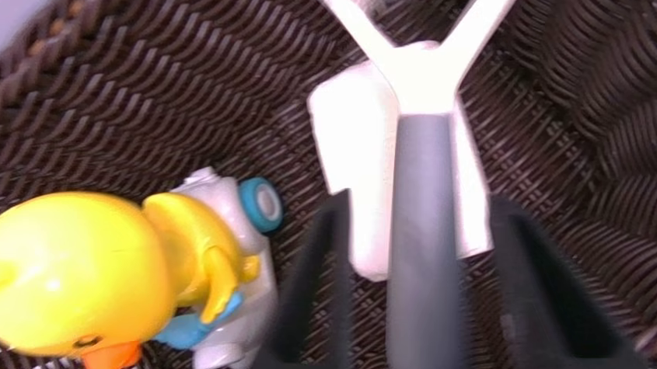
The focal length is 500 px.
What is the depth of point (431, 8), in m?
0.222
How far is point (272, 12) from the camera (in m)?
0.201
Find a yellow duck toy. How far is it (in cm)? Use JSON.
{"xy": [77, 278], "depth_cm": 13.9}
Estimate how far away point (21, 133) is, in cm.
18.9
